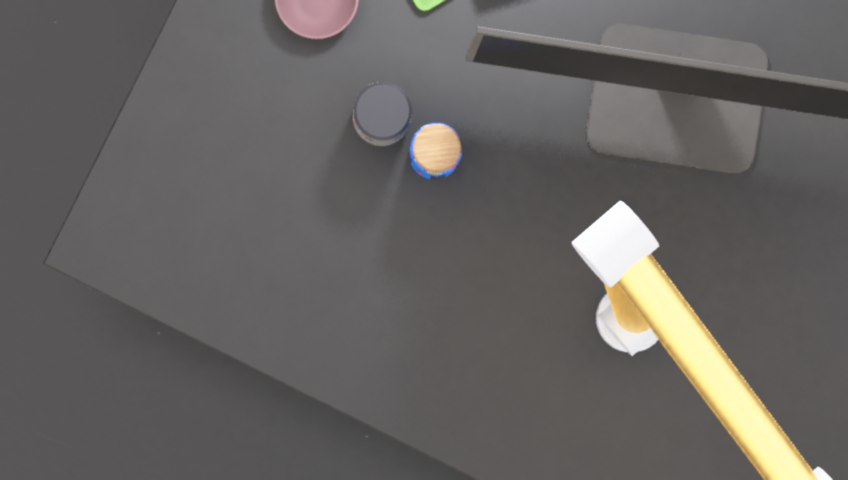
the camera and the monitor near (668, 91) more than 6 ft apart? True or false? true
the camera and the can near (382, 113) more than 6 ft apart? True or false? true
the camera and the jar near (435, 151) more than 8.7 ft apart? True or false? true
the camera and the surface at (625, 339) more than 6 ft apart? True or false? true
the camera and the surface at (570, 50) more than 23 ft apart? True or false? false
the camera and the surface at (608, 387) more than 7 ft apart? True or false? true
Depth to the surface at (312, 121), please. 14.0 ft
Distance of the surface at (19, 397) from the lens? 16.1 ft
